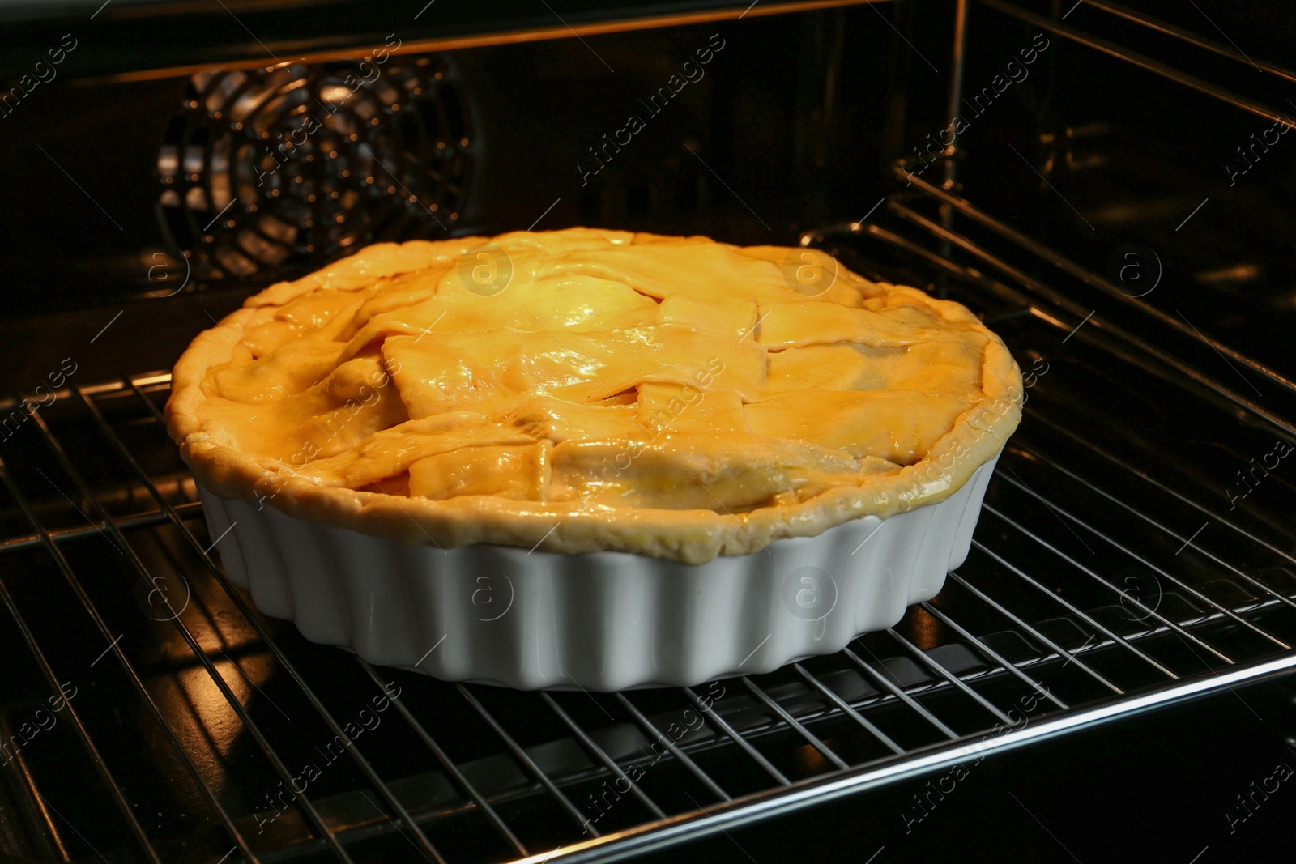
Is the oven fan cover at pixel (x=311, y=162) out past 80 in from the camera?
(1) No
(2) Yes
1
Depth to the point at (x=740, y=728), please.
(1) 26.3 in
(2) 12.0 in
1
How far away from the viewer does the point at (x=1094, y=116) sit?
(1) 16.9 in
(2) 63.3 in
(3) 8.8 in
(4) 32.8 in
4
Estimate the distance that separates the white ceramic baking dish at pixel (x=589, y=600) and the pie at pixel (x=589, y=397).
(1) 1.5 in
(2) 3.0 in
2
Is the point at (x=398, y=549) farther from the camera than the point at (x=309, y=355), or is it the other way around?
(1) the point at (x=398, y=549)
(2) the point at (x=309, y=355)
2
